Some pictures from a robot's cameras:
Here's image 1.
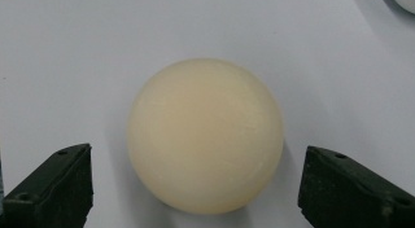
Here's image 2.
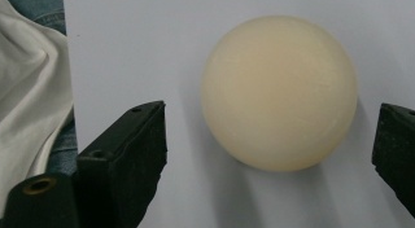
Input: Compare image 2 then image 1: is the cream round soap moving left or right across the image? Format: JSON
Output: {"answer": "left"}
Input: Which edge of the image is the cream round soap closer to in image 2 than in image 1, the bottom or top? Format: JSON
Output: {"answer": "top"}
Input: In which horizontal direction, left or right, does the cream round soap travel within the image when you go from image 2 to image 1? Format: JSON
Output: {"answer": "left"}
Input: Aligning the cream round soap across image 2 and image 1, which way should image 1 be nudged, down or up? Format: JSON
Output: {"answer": "up"}
